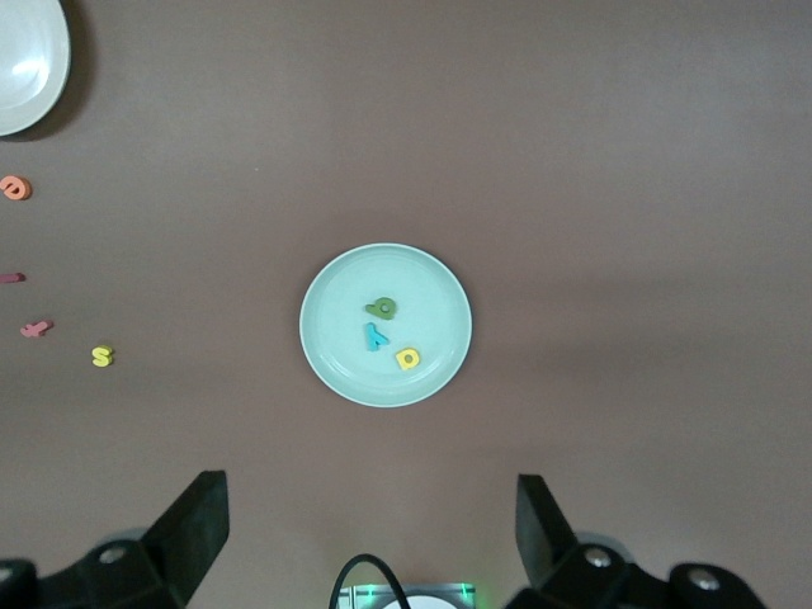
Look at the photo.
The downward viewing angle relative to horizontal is 76°.
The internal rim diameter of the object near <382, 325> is 18.8 centimeters.
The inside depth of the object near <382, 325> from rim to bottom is 1.7 centimeters.
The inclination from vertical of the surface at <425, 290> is 85°.
